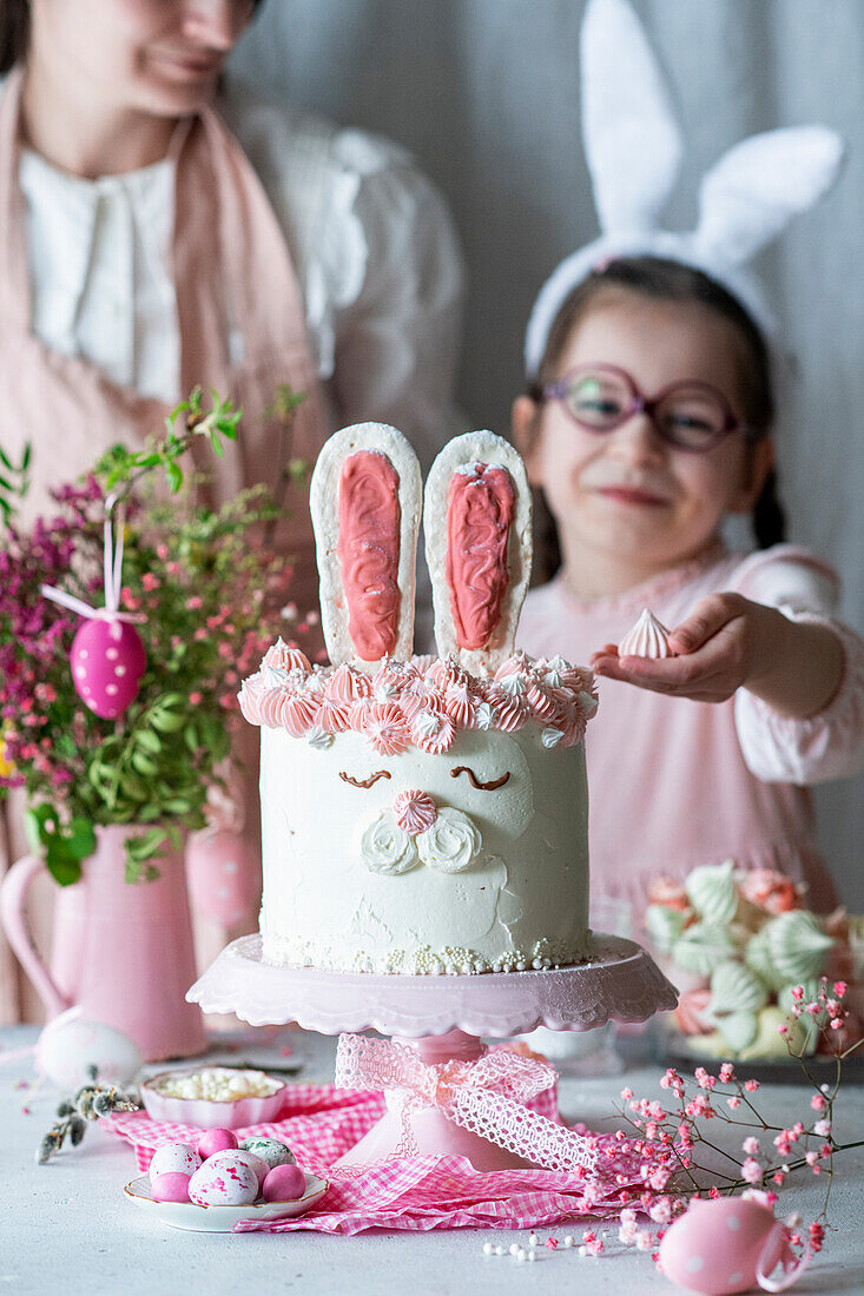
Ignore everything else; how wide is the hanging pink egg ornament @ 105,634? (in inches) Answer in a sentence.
The hanging pink egg ornament @ 105,634 measures 1.3 in across.
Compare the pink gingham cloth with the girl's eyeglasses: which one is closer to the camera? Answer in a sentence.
Looking at the pink gingham cloth and the girl's eyeglasses, what sits nearer the lens is the pink gingham cloth.
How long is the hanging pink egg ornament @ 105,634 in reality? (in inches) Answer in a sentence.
The longest measurement of the hanging pink egg ornament @ 105,634 is around 4.6 in.
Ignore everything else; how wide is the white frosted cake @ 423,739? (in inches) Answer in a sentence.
Edge to edge, the white frosted cake @ 423,739 spans 5.9 in.
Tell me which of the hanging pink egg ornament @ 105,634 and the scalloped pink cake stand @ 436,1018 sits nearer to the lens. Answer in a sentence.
For the hanging pink egg ornament @ 105,634 versus the scalloped pink cake stand @ 436,1018, closer to the camera is the scalloped pink cake stand.
